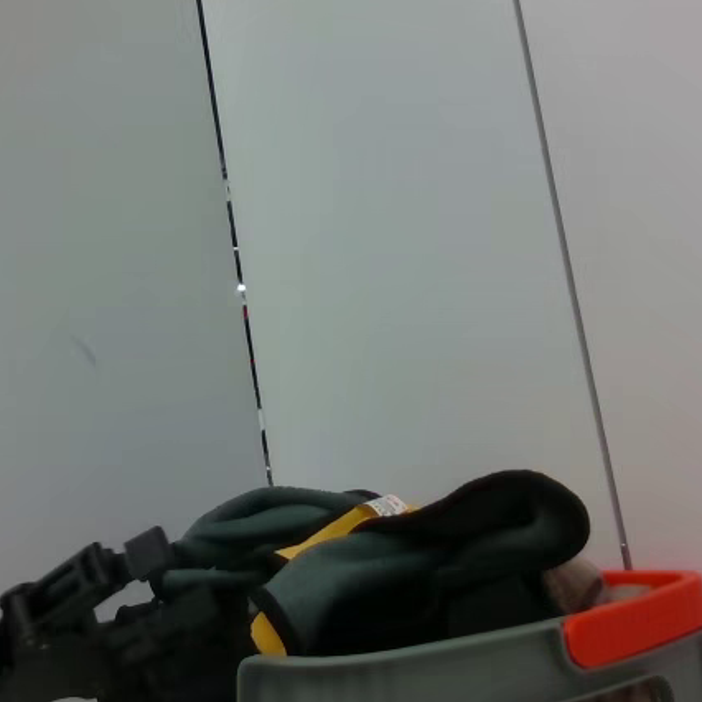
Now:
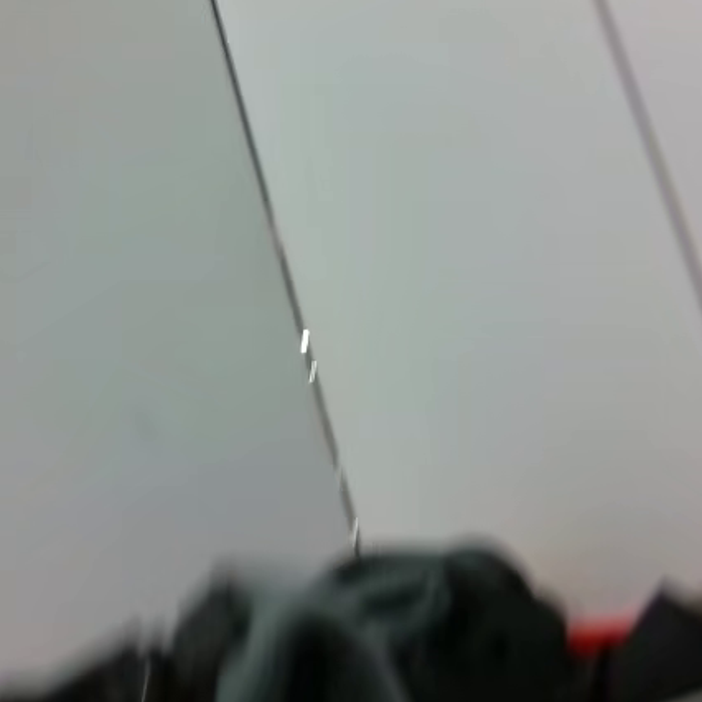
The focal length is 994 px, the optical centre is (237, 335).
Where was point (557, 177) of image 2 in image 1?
[472, 219]
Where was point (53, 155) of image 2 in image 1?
[30, 123]
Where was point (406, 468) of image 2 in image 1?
[315, 453]
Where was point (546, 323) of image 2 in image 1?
[447, 344]
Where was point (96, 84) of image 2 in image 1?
[79, 61]
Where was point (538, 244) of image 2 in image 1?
[449, 274]
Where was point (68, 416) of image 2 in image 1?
[15, 367]
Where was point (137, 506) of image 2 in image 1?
[68, 457]
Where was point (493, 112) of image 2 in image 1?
[428, 152]
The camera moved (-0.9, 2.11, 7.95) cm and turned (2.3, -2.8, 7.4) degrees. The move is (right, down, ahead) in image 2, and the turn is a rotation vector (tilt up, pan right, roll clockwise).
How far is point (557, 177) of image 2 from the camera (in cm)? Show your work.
In image 1: (472, 219)
Lens distortion: small
Corrected for the turn = (472, 219) rotated by (-2.3, 2.8, -7.4) degrees = (508, 225)
Parallax in x = 508 − 557 = -49 px
Pixels from centre = 508 − 237 = 271 px
Depth = (focal length × move right − pixels from centre × move ahead) ÷ parallax = (994 × (-0.9) − 271 × 7.95) ÷ (-49) = (-894.6 − 2154.45) ÷ (-49) = -3049.05 ÷ (-49) = 62.2 cm
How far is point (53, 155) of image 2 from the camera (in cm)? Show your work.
In image 1: (30, 123)
Lens distortion: small
Corrected for the turn = (30, 123) rotated by (-2.3, 2.8, -7.4) degrees = (59, 191)
Parallax in y = 191 − 155 = 36 px
Pixels from centre = 191 − 335 = -144 px
Depth = (focal length × move down − pixels from centre × move ahead) ÷ parallax = (994 × 2.11 − (-144) × 7.95) ÷ 36 = (2097.34 − (-1144.8)) ÷ 36 = 3242.14 ÷ 36 = 90.1 cm
